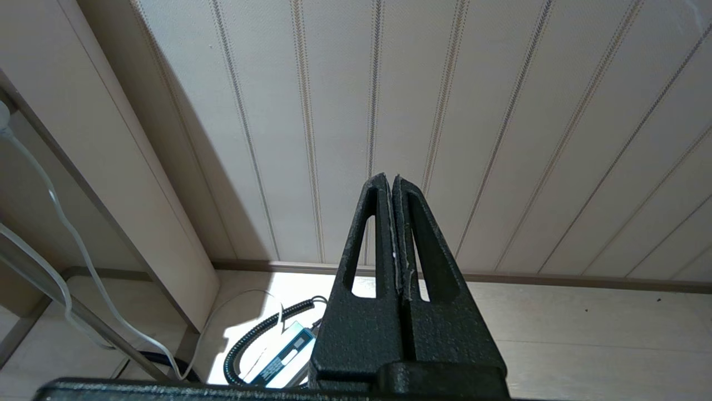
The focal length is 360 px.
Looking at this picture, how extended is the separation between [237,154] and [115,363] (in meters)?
0.66

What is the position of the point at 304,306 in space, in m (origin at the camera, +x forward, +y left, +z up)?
(1.016, 0.151, -0.302)

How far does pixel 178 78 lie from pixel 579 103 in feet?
2.33

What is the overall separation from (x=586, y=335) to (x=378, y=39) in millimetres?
977

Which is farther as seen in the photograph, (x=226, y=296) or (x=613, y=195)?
(x=226, y=296)

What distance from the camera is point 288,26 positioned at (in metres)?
0.56

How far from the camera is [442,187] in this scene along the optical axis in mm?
799

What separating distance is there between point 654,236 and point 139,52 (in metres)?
1.21

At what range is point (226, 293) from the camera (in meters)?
1.05

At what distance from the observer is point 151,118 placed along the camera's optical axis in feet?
2.34

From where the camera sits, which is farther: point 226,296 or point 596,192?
point 226,296

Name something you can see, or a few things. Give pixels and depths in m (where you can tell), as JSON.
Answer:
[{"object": "striped wall panelling", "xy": [500, 112], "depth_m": 0.639}, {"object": "coiled black cable", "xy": [253, 332]}]

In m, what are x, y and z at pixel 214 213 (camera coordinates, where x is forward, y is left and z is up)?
(0.935, 0.374, -0.036)

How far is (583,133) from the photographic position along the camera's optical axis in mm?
662

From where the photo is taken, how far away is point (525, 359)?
934 mm

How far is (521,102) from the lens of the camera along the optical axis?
622 millimetres

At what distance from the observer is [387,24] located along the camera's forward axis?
54.2cm

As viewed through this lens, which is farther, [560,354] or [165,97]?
[560,354]
